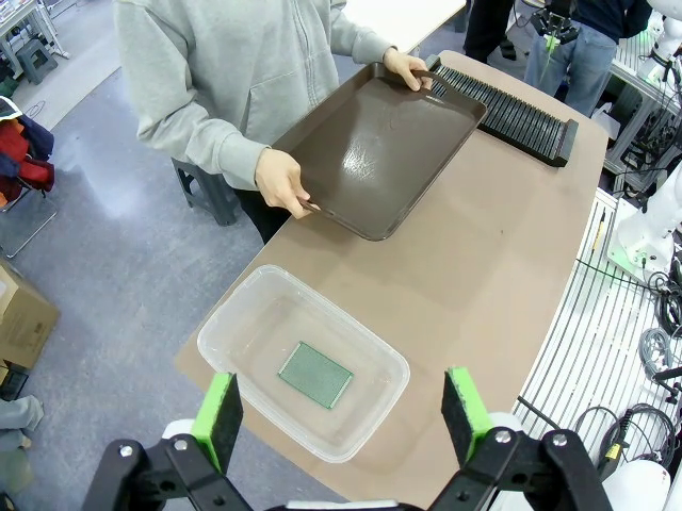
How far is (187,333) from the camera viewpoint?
162.3 cm

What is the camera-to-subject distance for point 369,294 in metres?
0.748

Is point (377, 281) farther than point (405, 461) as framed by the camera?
Yes

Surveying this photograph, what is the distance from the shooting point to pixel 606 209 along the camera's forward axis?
3.193ft

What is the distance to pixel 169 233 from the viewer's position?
1853 millimetres

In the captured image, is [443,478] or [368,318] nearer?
[443,478]

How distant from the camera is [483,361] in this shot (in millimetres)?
681

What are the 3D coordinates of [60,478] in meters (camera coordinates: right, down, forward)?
(-1.377, 1.069, 1.279)

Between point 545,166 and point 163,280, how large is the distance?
1674 mm

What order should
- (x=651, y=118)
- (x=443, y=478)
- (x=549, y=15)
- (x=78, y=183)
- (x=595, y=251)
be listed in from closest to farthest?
(x=443, y=478), (x=549, y=15), (x=595, y=251), (x=651, y=118), (x=78, y=183)

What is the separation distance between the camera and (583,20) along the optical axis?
1.184 meters

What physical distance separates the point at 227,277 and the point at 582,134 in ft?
5.066

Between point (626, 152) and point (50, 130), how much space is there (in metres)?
4.071

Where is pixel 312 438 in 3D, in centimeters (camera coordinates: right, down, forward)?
(-4.9, 30.0, 59.9)

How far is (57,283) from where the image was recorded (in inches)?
68.66

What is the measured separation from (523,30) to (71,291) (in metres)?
3.829

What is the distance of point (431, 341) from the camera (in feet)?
2.306

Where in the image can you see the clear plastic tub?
[306,359]
